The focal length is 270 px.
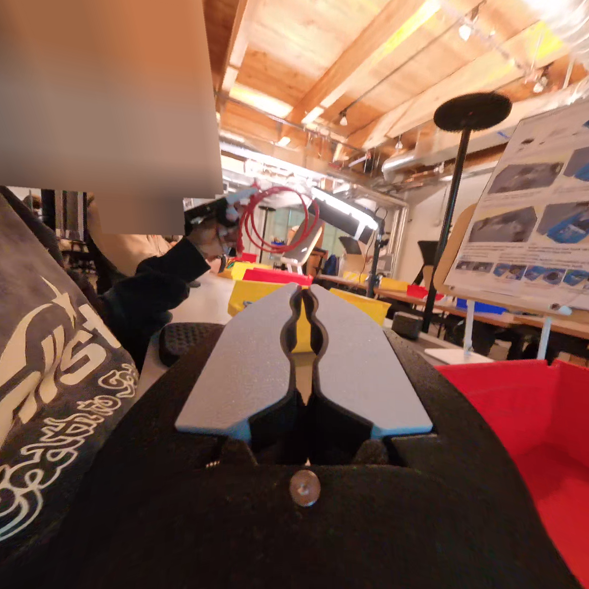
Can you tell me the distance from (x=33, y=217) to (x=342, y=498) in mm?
456

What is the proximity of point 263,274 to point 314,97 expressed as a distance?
404.5 centimetres

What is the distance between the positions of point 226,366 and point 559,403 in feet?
1.34

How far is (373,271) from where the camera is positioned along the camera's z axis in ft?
3.58

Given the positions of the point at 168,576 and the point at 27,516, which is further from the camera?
the point at 27,516

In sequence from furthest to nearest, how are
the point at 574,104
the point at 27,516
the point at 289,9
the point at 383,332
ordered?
the point at 289,9 → the point at 574,104 → the point at 27,516 → the point at 383,332

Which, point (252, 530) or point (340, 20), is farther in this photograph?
point (340, 20)

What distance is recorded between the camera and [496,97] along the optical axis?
4.735 ft

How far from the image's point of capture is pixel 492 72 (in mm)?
2878

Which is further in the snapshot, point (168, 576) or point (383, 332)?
point (383, 332)

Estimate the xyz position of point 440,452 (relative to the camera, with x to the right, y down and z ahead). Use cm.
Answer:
(3.3, 3.5, 5.7)

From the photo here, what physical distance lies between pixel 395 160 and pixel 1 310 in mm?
5215

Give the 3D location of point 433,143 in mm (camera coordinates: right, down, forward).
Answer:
(1958, -2108, 3779)

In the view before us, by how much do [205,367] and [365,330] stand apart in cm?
5.4

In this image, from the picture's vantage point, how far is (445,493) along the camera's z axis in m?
0.05

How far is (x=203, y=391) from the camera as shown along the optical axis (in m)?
0.07

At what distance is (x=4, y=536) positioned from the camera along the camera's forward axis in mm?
145

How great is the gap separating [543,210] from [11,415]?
0.78 meters

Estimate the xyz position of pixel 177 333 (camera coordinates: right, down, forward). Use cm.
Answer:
(-19.5, 6.7, 45.5)

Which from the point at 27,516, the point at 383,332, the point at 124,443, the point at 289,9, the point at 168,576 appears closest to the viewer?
the point at 168,576

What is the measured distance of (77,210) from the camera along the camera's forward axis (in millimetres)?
686

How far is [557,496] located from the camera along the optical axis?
22.3cm

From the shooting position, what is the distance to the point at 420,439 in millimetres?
60
